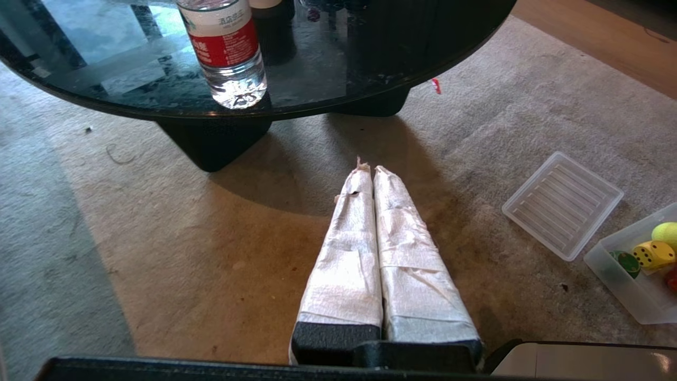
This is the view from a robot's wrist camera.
Need depth of the point at (247, 266) from the camera. In centimetres, please. Round it. Don't use digits.
=> seventy-six centimetres
Find the depth of the point at (581, 225). In centimetres, please. Round it. Don't use digits.
=> eighty-one centimetres
What's the distance to the point at (271, 331) from the camera position (centimetres)? Round it. Don't use digits.
=> sixty-nine centimetres
